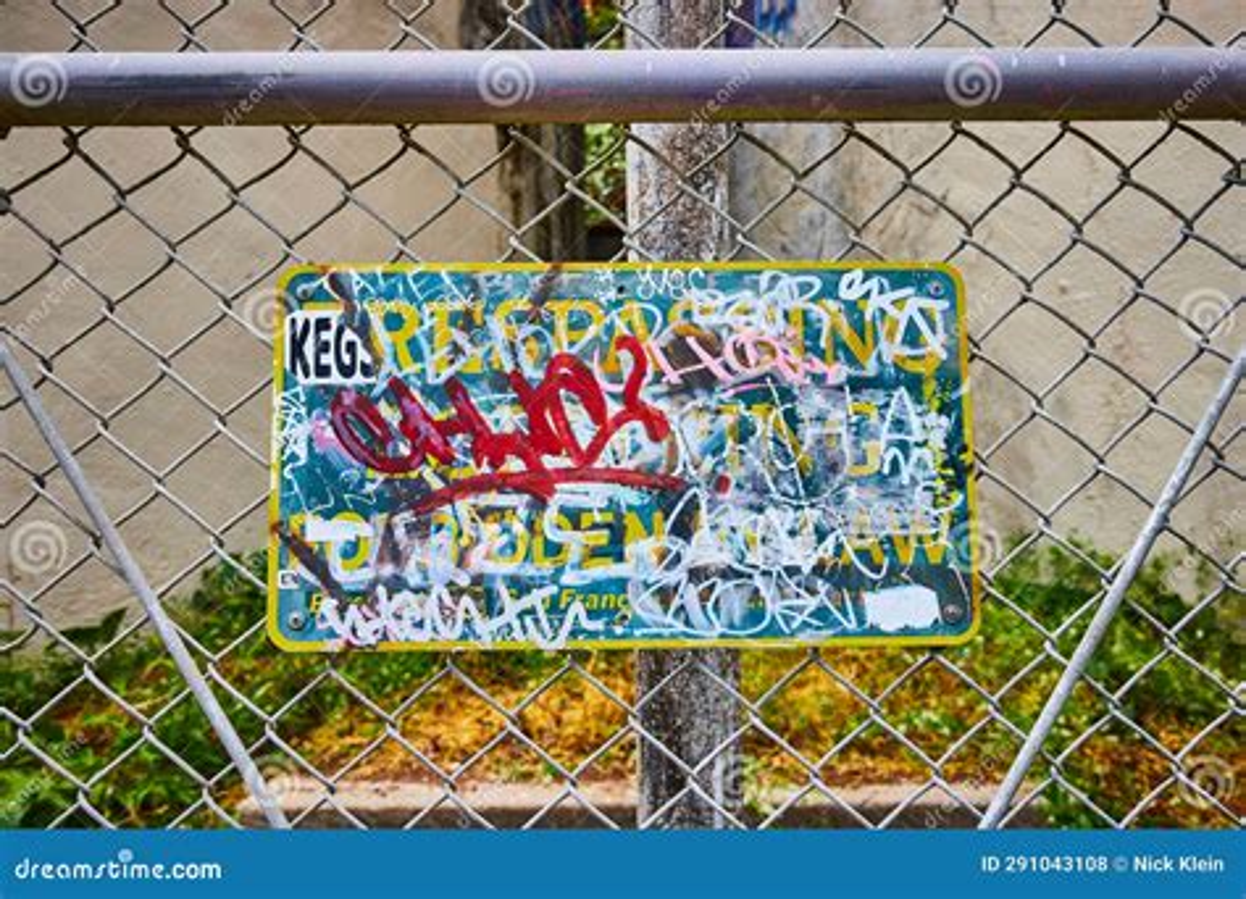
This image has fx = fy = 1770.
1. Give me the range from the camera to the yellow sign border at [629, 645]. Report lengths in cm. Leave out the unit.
115.0
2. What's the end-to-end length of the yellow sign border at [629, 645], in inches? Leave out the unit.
18.1
